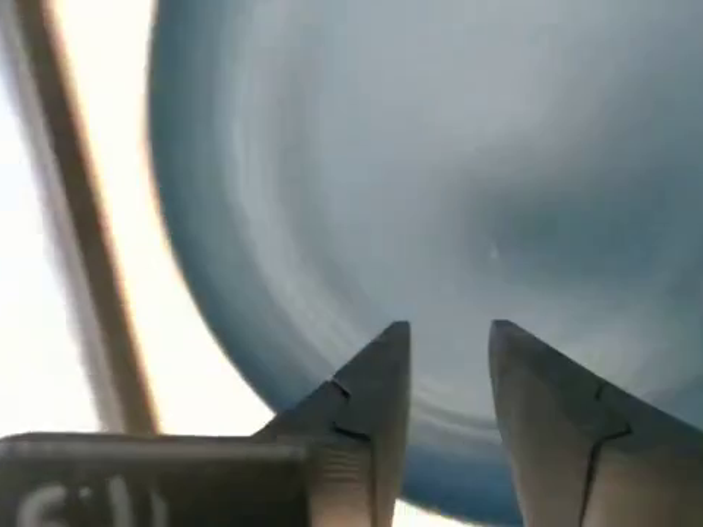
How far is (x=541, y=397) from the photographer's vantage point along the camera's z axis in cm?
7.2

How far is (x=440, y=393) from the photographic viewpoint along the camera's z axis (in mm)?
168

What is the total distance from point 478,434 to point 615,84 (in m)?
0.120

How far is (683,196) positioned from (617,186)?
1.6 cm

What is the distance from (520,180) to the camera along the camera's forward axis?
0.137m

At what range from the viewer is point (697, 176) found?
114 mm

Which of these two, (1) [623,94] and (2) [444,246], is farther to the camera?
(2) [444,246]

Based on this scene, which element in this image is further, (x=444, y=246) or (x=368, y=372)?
(x=444, y=246)

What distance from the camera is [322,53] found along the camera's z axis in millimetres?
158

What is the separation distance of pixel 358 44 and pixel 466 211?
0.063m

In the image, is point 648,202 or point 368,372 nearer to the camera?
point 368,372

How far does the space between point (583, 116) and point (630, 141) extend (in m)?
0.014

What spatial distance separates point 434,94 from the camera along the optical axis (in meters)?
0.143

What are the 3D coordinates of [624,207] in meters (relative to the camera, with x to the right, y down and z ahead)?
(0.076, -0.016, 0.124)

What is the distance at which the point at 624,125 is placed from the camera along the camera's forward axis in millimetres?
119

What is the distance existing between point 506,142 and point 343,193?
59 mm

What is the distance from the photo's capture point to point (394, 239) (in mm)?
163

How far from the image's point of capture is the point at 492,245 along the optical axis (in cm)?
14.6

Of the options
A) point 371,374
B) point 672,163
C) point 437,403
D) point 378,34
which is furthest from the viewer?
point 437,403

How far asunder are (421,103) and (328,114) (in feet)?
0.110

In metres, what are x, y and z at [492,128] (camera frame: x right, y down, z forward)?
(0.042, -0.040, 0.137)

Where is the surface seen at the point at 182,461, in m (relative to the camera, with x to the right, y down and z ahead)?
(-0.012, 0.015, 0.036)

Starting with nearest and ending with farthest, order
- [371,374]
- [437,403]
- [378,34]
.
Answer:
[371,374], [378,34], [437,403]
